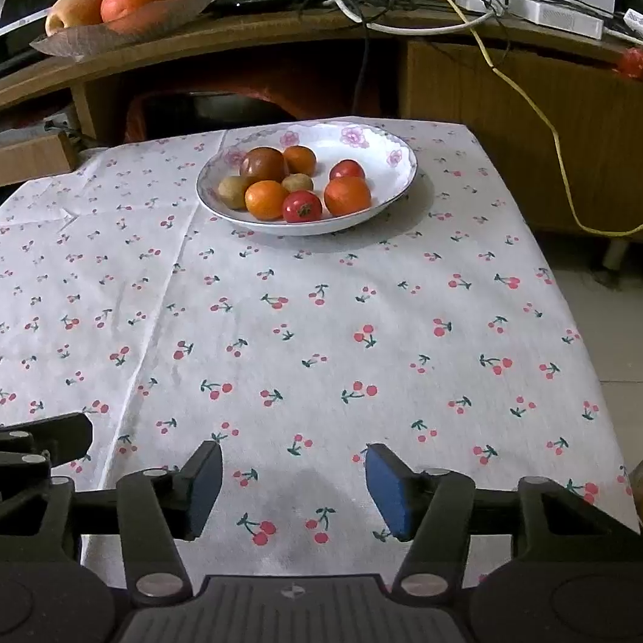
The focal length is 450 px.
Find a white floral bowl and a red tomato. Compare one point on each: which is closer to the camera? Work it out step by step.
White floral bowl: pixel (388, 160), depth ≈ 37.2 cm
Red tomato: pixel (303, 207), depth ≈ 31.4 cm
Comparison: 31.4 < 37.2
Answer: red tomato
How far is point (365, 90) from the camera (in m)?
0.591
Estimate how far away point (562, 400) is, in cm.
21.6
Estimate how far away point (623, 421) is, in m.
0.489
